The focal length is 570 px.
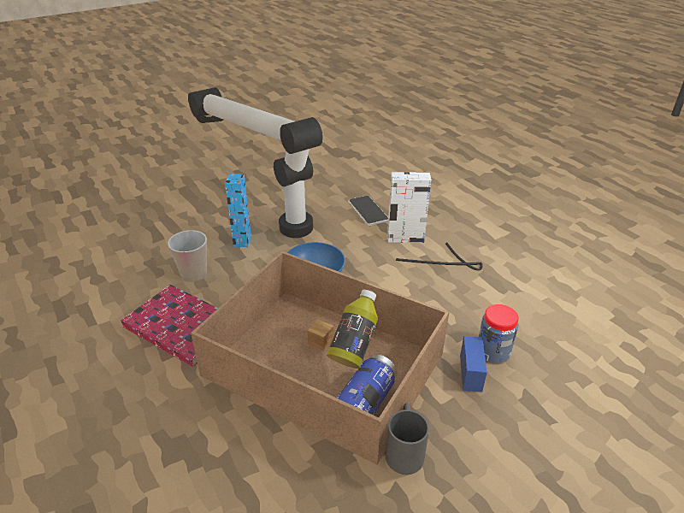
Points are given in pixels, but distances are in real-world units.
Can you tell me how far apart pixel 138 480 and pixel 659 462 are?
2.949 ft

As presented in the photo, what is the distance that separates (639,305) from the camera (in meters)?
1.32

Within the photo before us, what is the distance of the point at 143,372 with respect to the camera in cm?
115.3

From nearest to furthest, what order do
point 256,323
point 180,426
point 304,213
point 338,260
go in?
1. point 180,426
2. point 256,323
3. point 338,260
4. point 304,213

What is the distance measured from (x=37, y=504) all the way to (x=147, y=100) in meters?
1.73

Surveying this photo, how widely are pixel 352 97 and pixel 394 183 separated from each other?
40.39 inches

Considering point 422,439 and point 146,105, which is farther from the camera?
point 146,105

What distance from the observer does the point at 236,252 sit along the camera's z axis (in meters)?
1.48

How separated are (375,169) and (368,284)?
2.394 feet

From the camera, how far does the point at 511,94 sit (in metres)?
2.36

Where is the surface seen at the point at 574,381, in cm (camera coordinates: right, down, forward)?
(46.4, 25.0, 114.0)

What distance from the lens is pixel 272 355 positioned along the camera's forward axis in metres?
1.19

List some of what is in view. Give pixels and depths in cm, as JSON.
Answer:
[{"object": "book", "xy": [170, 321], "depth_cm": 124.2}, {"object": "jar", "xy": [370, 384], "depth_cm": 103.9}, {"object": "mug", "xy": [406, 431], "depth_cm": 100.7}]

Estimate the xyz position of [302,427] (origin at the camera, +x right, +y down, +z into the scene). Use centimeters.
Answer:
(-7.3, 31.4, 105.0)

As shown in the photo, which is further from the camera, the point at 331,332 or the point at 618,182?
the point at 618,182

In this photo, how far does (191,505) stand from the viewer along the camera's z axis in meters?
0.93

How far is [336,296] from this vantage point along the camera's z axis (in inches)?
49.64

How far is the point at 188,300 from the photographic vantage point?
1.30m
